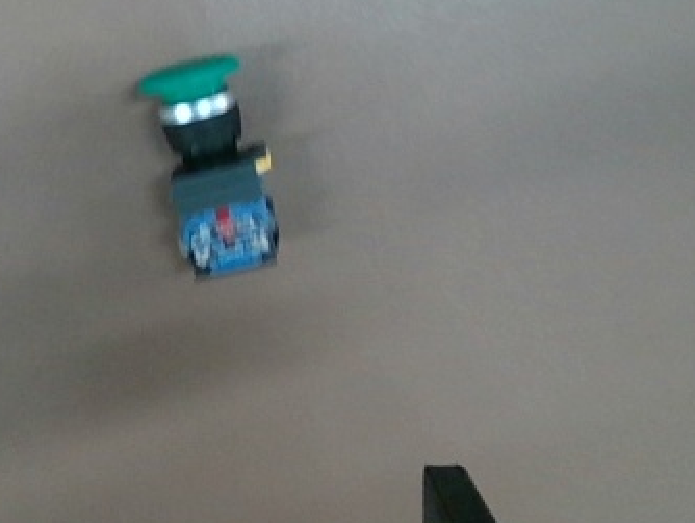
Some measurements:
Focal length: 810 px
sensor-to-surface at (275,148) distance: 31.7 cm.
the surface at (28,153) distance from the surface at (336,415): 16.9 cm.
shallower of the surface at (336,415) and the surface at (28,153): The surface at (28,153).
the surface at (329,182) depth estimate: 32.3 cm.
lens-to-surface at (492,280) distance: 34.1 cm.
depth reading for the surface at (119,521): 35.7 cm.
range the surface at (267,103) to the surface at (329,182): 4.0 cm.
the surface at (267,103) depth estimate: 31.1 cm.
